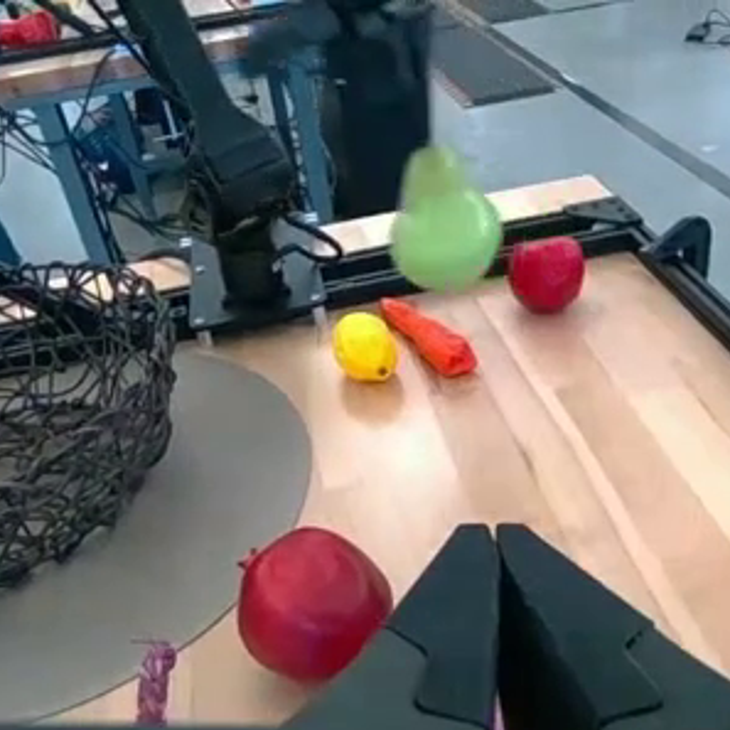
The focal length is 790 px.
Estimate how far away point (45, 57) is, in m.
1.888
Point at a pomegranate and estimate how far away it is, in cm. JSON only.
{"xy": [315, 605], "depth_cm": 39.0}
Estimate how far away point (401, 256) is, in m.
0.508
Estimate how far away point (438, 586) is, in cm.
8.5
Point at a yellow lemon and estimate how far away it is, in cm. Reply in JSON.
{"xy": [365, 342], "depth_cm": 63.0}
